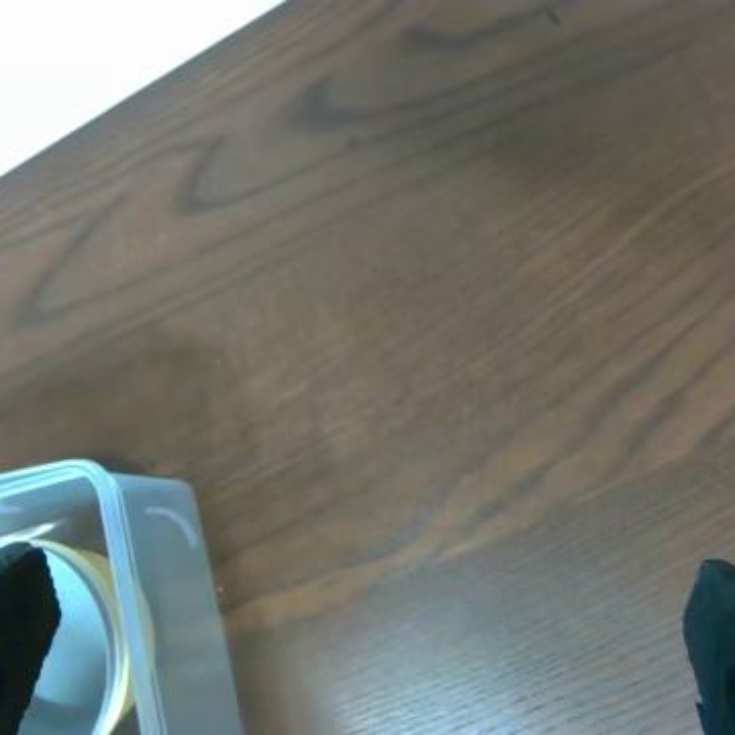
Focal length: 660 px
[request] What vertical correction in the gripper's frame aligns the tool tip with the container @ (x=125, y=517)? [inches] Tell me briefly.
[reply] Shift 4.4 inches down.
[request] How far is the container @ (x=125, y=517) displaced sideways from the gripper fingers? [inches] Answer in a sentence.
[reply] The off-center distance of the container from the gripper centerline is 4.2 inches left.
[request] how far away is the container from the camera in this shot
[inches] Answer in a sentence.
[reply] Along the camera's viewing axis, the container is 11.5 inches out.
